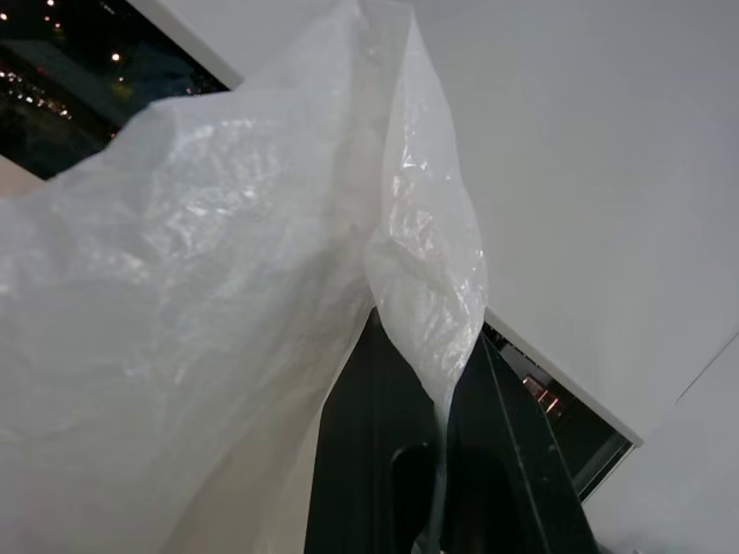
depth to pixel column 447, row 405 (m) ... 0.062
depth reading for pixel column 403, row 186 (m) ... 0.075
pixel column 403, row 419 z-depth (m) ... 0.061
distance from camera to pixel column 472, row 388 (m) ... 0.062
